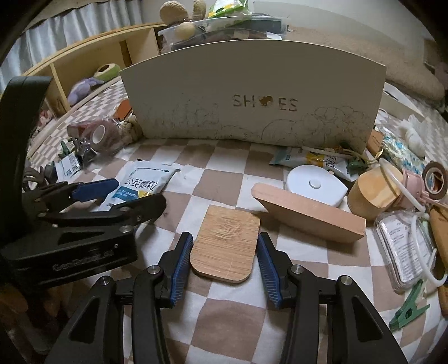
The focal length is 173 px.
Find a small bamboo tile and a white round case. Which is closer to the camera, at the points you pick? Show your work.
Small bamboo tile: pixel (225, 246), depth ≈ 11.0 cm
White round case: pixel (314, 185), depth ≈ 13.3 cm
Compare the depths: 11.0 < 13.3
Closer to the camera: small bamboo tile
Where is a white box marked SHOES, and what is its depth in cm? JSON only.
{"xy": [252, 84], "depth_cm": 13.8}
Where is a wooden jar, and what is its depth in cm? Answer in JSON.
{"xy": [372, 193], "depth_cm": 10.6}
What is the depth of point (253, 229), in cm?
11.9
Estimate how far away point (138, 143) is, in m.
0.228
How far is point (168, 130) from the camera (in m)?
0.216
